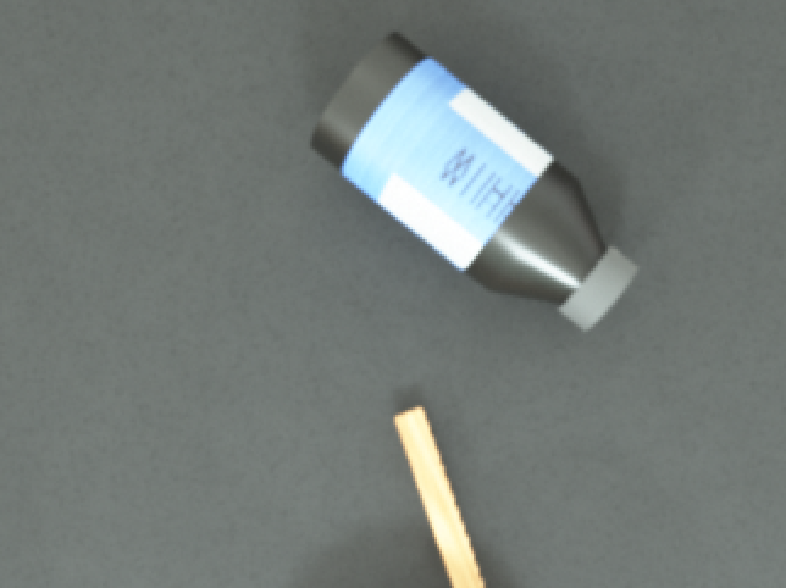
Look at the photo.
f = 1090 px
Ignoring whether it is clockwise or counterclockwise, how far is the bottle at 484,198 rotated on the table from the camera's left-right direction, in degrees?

39

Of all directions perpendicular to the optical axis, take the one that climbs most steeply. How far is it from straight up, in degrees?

87

